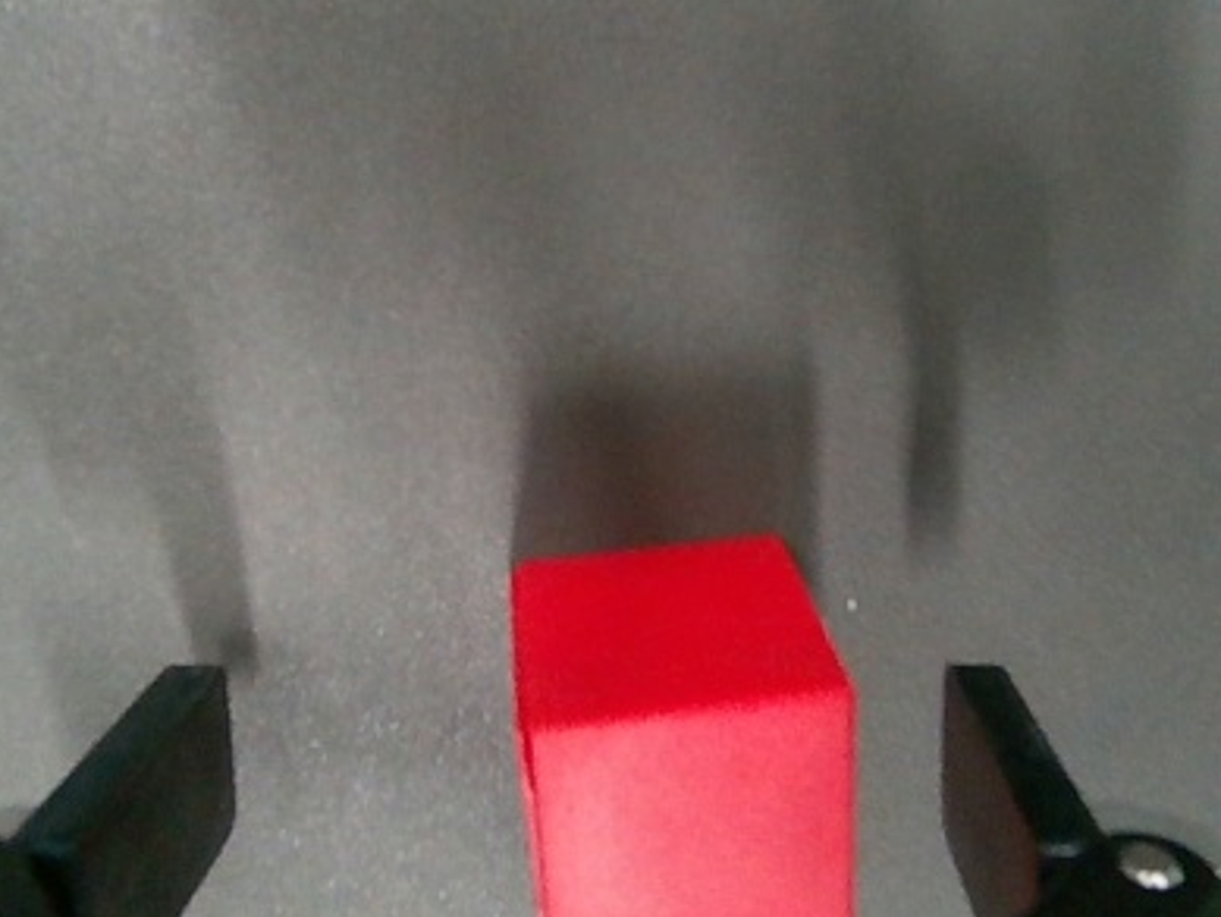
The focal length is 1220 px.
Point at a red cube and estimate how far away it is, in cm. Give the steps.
Pixel: (685, 701)
Edges: (522, 778), (856, 740)
Span in the image = √((856 − 522)² + (778 − 740)²) = 336 px
Real span ≈ 3.6 cm
Distance = focal length × real span / span in the image = 1220 × 3.6 / 336 = 13.1 cm
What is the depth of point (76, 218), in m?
0.138
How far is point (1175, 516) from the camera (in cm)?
17.0
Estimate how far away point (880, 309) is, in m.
0.155
